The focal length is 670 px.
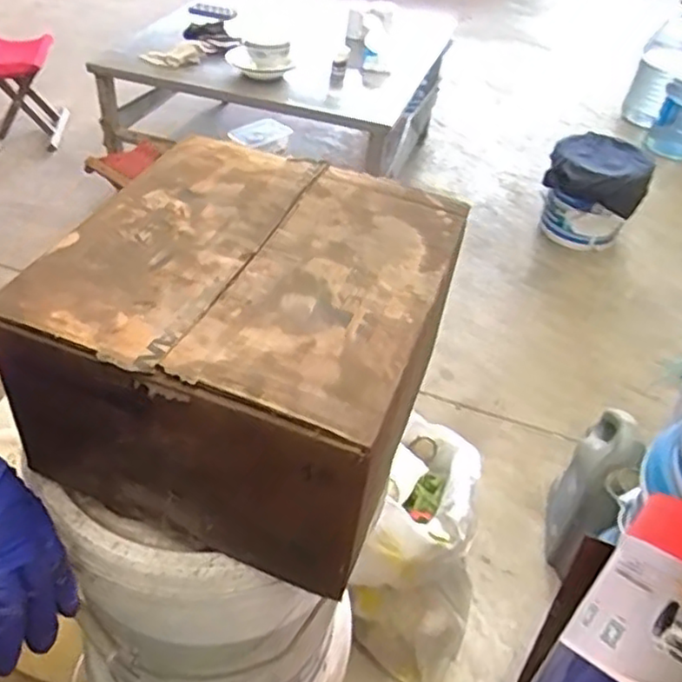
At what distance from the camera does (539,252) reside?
80.98 inches

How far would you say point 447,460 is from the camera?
123.2 cm

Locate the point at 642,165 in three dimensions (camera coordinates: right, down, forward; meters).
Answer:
(0.851, -0.501, 1.949)

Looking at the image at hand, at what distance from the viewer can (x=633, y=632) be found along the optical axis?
1.935ft

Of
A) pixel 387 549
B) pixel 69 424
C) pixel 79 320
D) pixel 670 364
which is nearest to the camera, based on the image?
pixel 79 320

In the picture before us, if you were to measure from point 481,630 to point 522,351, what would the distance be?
0.704 m

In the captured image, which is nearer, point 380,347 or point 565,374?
point 380,347

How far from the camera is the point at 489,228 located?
6.938 ft

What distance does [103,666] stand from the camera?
29.36 inches

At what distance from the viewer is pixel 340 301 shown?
1.429ft

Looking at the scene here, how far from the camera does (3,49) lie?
2.092 meters

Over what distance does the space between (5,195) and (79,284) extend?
1.989 meters

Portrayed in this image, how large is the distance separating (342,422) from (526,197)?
1982 mm

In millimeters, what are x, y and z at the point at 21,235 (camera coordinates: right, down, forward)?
(-990, -324, 1991)

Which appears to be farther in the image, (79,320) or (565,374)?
(565,374)

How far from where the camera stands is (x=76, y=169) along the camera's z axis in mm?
2160

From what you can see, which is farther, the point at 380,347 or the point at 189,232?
the point at 189,232

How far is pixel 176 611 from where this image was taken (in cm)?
48.3

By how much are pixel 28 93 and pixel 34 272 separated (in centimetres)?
221.7

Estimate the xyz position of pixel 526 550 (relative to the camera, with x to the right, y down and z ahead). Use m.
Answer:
(0.341, 0.383, 1.330)

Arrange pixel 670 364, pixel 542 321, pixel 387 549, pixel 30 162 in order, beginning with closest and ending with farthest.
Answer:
pixel 387 549
pixel 670 364
pixel 542 321
pixel 30 162

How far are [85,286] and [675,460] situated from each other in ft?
2.482

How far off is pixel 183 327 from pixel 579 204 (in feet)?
5.758
